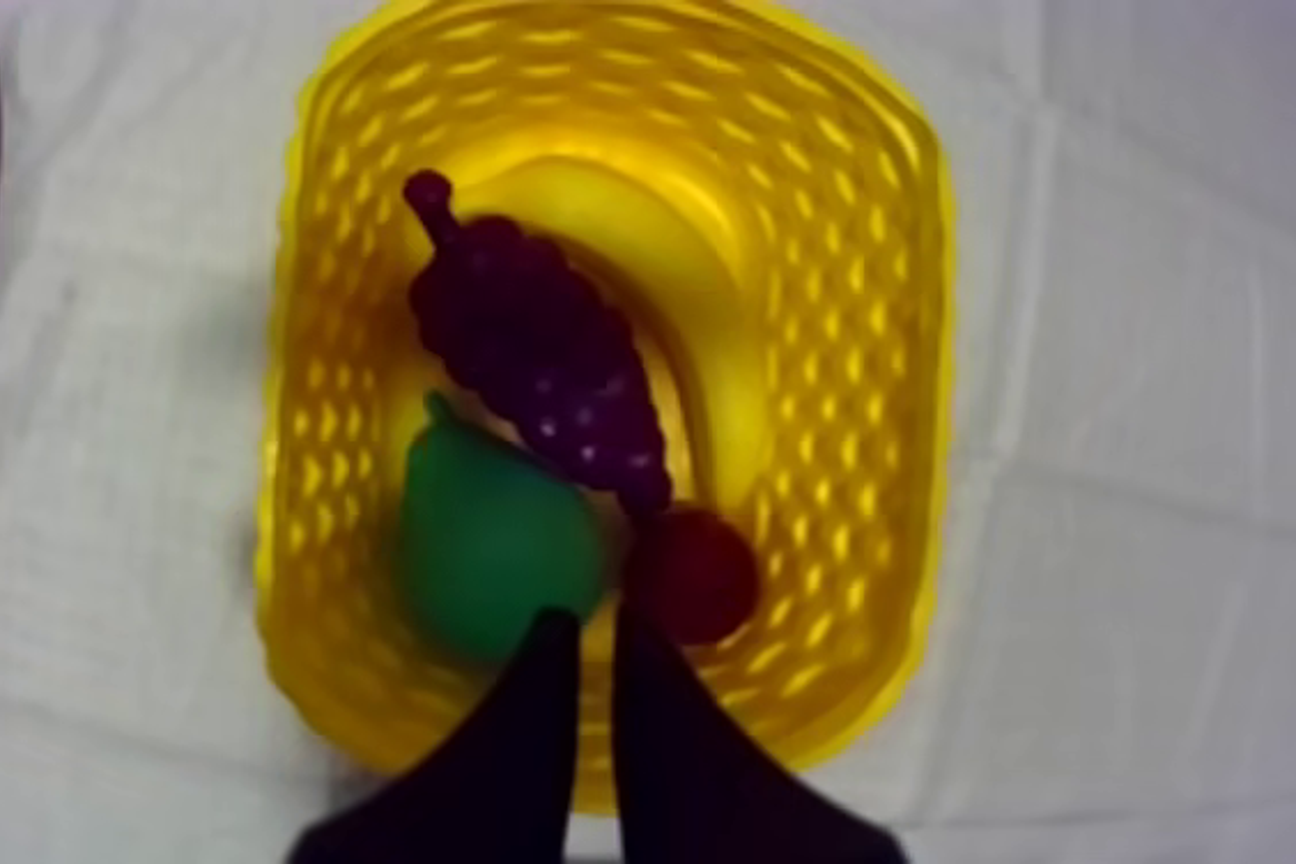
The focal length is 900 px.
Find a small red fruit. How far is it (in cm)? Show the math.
Location: (690, 571)
Endpoints: (637, 531), (747, 618)
Size in the image = sqrt((747 - 637)^2 + (618 - 531)^2) = 140 px
Physical size ≈ 4.6 cm
Distance = focal length * physical size / size in the image = 900 * 4.6 / 140 = 29.6 cm
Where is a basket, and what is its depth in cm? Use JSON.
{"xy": [679, 129], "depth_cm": 29.6}
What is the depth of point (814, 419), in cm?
29.3
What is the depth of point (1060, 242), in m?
0.35
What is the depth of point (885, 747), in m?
0.34
